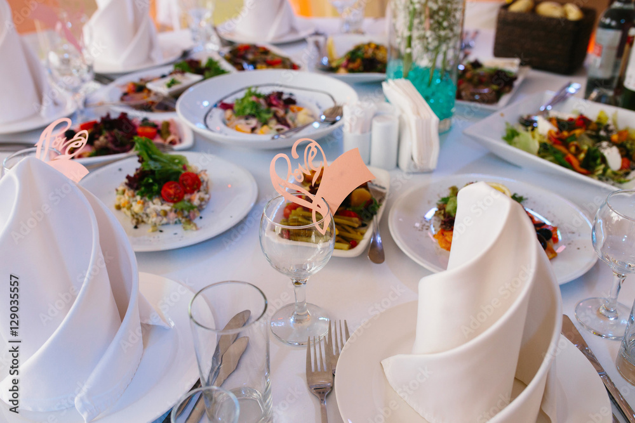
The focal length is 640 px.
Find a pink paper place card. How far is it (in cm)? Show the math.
Location: (329, 182)
Endpoints: (272, 181), (373, 177)
Apparent span = √((373 - 272)² + (181 - 177)²) = 101 px
True span ≈ 10.3 cm
Depth = focal length × true span / apparent span = 640 × 10.3 / 101 = 65.3 cm
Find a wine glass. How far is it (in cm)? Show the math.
Location: (296, 264)
Endpoints: (296, 195), (303, 344)
Apparent span = √((303 - 296)² + (344 - 195)²) = 149 px
True span ≈ 14.8 cm
Depth = focal length × true span / apparent span = 640 × 14.8 / 149 = 63.6 cm
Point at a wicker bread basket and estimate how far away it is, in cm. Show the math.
Location: (543, 40)
Endpoints: (496, 35), (588, 44)
Apparent span = √((588 - 496)² + (44 - 35)²) = 92 px
True span ≈ 17.5 cm
Depth = focal length × true span / apparent span = 640 × 17.5 / 92 = 121.7 cm
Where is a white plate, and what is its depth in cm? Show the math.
Location: (538, 201)
Endpoints: (390, 214), (590, 233)
Apparent span = √((590 - 390)² + (233 - 214)²) = 201 px
True span ≈ 25.0 cm
Depth = focal length × true span / apparent span = 640 × 25.0 / 201 = 79.6 cm
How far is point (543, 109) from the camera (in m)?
1.067
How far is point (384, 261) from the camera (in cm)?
76.1
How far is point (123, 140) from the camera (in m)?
0.990
